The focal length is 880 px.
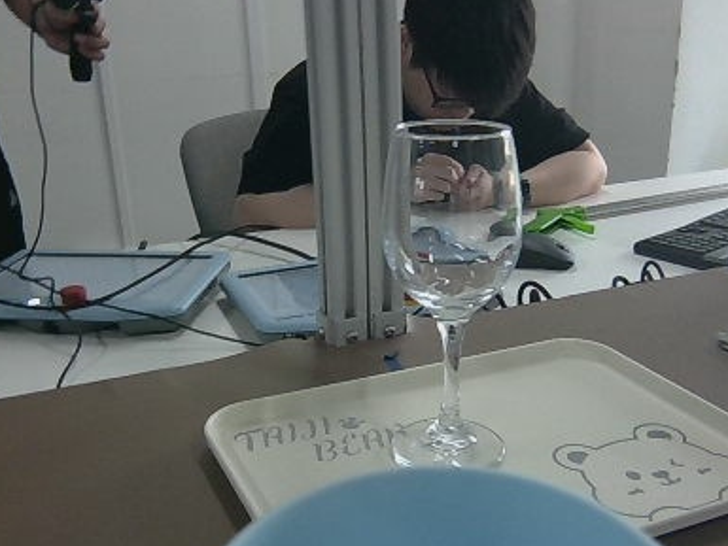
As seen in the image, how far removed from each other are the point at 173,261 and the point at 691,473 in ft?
2.56

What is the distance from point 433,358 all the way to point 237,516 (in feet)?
0.77

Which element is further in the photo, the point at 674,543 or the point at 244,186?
the point at 244,186

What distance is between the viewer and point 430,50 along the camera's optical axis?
4.364 ft

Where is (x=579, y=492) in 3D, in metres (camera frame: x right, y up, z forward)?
(0.121, -0.123, 0.485)

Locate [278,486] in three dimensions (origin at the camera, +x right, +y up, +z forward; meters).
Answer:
(-0.048, -0.121, 0.493)

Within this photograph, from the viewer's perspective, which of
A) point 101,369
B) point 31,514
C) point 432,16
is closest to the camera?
point 31,514

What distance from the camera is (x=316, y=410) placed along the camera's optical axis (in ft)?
1.89

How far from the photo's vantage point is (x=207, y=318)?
1.02 metres

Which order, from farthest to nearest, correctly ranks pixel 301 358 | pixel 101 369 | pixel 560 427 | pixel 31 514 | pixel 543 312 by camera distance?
1. pixel 101 369
2. pixel 543 312
3. pixel 301 358
4. pixel 560 427
5. pixel 31 514

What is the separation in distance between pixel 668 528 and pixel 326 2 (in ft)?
1.30

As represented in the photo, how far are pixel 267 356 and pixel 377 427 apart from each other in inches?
5.64

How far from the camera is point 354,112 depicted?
63.2 centimetres

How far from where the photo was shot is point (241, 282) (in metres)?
1.06

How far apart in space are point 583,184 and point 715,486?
1097mm

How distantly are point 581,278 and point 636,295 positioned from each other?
1.179 feet

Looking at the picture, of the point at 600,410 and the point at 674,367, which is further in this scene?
the point at 674,367

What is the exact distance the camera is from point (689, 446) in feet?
1.74

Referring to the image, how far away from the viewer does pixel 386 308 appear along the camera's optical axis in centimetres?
68.4

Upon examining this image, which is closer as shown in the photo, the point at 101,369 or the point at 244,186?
the point at 101,369

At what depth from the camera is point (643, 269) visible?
1.18 m

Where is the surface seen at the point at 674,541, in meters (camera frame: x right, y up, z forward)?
(0.159, -0.138, 0.441)

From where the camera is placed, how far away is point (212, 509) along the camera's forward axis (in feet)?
1.56
